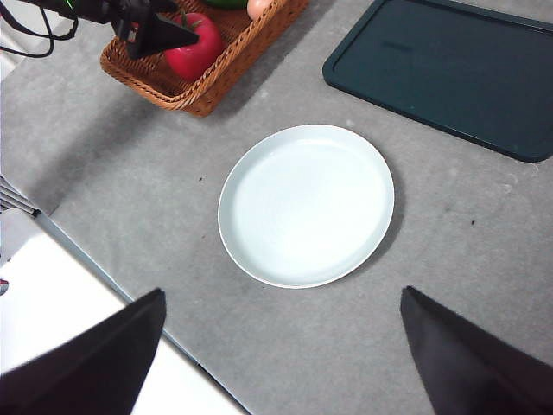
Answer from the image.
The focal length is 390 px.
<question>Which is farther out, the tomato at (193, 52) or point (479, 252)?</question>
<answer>Looks like the tomato at (193, 52).</answer>
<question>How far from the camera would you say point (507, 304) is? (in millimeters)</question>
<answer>Somewhere near 324 mm.</answer>
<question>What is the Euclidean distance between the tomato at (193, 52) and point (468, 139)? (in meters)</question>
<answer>Roughly 0.328 m.</answer>
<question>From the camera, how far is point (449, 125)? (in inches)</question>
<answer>15.7 in.</answer>
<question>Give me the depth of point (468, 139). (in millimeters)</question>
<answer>Point (468, 139) sits about 392 mm away.</answer>
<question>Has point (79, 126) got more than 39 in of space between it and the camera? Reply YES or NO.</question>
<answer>NO</answer>
